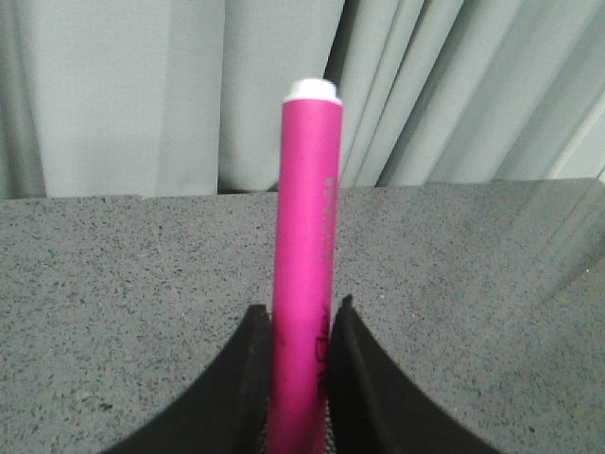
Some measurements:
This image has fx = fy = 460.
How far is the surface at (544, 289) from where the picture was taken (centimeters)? Roughly 42.2 centimeters.
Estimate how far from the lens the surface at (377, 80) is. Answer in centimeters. Roughly 40.9 centimeters.
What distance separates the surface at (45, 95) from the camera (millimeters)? Roughly 280 millimeters.
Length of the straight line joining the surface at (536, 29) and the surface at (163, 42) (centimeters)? Roughly 37.6 centimeters.
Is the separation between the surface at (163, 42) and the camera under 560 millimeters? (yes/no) Yes.
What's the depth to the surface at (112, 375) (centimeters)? Roughly 23.5 centimeters.
